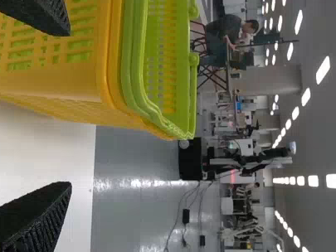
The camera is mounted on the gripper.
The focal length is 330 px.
At what distance from the camera does the surface at <26, 96> appear?
13.9 inches
At what distance from the camera does the surface at <142, 229> appear?
119.7 inches
At what distance from the camera does the yellow basket seen at <53, 80> appear?
12.1 inches
At what distance from the camera does the surface at <275, 24> appear?
354.7 inches
At what distance from the camera does the surface at <96, 73> appear?
10.9 inches
At what distance from the camera does the surface at <13, 26> appear?
13.4 inches
Please tell me the depth of the surface at <2, 162> as seen from the camera.
16.4 inches
